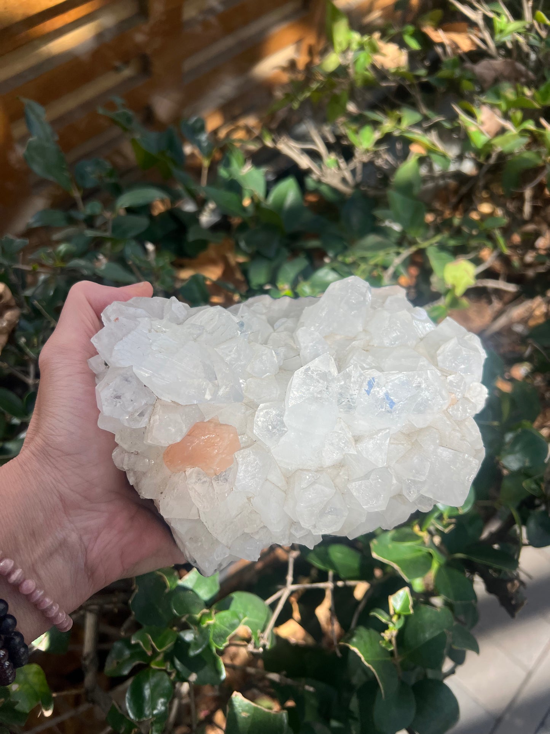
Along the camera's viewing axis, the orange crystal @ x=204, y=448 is 37.1 cm out.
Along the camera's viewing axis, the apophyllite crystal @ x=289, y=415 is 36.2 cm out.
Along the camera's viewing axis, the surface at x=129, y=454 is 38.6 cm out.
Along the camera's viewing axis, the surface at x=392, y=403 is 36.9 cm out.
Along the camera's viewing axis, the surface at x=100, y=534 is 40.1 cm out.
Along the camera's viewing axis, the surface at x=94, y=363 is 38.8 cm out.
